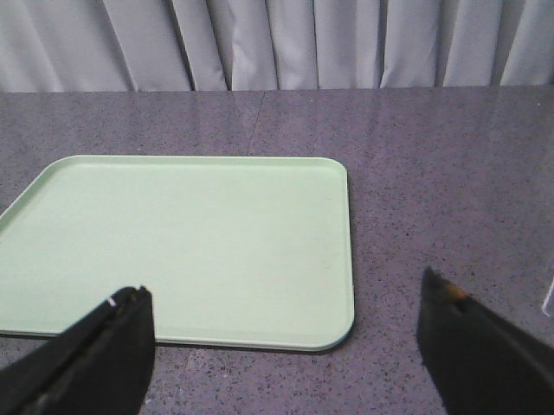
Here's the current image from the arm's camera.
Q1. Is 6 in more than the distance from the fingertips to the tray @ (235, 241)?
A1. Nope

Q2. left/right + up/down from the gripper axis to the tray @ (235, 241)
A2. 1.7 in to the left and 4.8 in down

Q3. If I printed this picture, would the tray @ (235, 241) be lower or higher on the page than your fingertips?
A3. Higher

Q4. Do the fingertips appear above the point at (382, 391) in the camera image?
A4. Yep

